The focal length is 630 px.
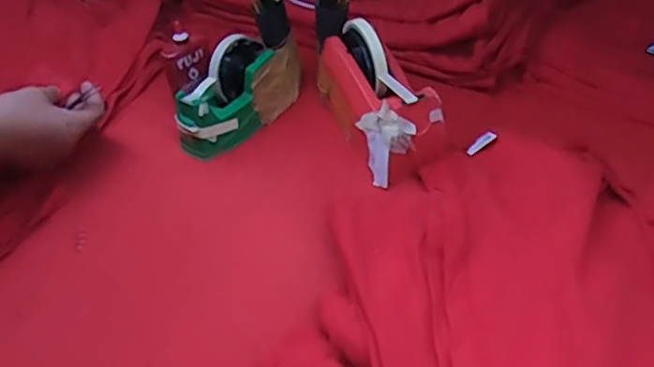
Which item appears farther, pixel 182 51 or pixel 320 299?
pixel 182 51

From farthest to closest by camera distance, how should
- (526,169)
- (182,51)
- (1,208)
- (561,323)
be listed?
(182,51) > (1,208) > (526,169) > (561,323)

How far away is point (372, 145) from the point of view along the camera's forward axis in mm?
674

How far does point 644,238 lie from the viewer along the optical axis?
0.502 meters

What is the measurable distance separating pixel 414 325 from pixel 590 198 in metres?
0.194

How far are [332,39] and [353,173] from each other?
0.162 meters

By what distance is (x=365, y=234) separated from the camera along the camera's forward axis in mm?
560

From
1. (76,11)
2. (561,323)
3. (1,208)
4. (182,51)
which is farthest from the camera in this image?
(76,11)

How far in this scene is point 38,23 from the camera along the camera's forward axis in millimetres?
1064

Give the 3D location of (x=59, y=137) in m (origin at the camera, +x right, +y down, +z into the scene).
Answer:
(-0.287, -0.050, 0.672)

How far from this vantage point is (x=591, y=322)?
45.4 centimetres

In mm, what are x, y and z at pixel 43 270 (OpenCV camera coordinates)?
(-280, 86, 618)

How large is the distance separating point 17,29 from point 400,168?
0.736 metres

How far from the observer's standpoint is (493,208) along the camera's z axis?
0.547 metres

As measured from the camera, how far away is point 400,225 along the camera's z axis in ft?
1.858

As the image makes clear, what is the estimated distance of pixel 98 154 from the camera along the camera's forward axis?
0.709m

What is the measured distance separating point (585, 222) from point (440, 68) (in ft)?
1.065

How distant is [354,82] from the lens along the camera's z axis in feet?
2.287

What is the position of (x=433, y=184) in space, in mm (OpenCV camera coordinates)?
(105, 1, 618)

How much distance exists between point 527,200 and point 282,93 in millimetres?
351

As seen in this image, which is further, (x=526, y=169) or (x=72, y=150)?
(x=72, y=150)

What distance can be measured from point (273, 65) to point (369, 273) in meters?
0.332
